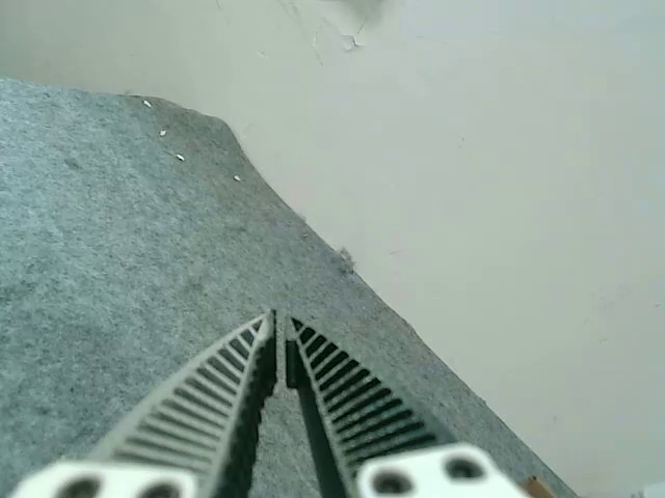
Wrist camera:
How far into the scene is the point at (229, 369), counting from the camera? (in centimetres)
10.1 centimetres.

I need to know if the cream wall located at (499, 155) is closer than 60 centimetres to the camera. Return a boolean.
True

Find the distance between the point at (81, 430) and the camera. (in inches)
8.5 inches.

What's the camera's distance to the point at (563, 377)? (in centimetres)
47.6 centimetres.

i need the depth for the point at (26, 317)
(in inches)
9.3 inches.

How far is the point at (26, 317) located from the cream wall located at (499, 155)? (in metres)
0.404 metres.

